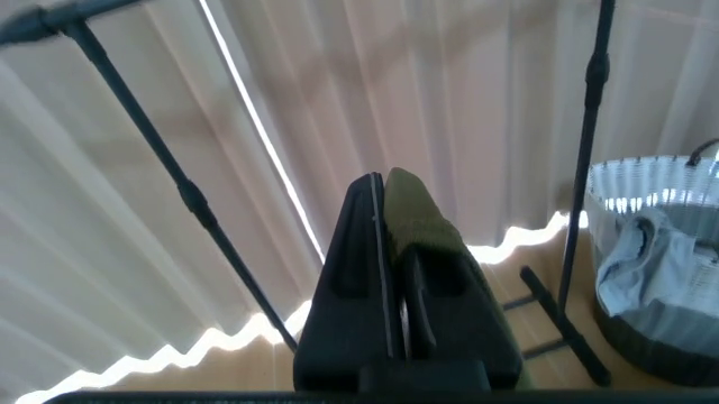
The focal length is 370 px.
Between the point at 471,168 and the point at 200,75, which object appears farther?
the point at 471,168

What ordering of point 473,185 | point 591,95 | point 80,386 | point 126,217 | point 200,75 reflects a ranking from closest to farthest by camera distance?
point 591,95, point 200,75, point 126,217, point 473,185, point 80,386

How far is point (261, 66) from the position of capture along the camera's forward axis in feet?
2.558

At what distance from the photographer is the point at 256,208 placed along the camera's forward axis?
1039mm

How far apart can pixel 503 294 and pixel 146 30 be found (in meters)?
1.206

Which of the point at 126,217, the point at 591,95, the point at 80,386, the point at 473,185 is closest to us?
the point at 591,95

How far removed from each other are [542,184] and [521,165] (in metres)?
0.122

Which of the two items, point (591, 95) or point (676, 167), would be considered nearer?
point (591, 95)

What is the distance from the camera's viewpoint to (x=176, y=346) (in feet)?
4.295

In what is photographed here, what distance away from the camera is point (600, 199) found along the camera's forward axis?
83.2 centimetres

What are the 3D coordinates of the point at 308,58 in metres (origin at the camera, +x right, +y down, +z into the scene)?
(-0.101, -0.307, 0.792)

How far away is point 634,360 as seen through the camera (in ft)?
3.056

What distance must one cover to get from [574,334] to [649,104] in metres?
0.702

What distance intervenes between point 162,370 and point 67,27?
4.211 ft

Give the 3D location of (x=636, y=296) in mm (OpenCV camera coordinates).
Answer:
(572, 197, 733)

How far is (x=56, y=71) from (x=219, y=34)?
12.95 inches

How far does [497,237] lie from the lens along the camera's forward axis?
49.29 inches

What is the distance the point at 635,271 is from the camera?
0.708 m

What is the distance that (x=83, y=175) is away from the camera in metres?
0.859

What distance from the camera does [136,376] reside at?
133.1 centimetres

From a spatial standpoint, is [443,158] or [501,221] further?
[501,221]

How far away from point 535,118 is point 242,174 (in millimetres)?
812

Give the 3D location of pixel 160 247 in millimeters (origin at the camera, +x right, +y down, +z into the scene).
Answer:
(-546, 132, 1020)
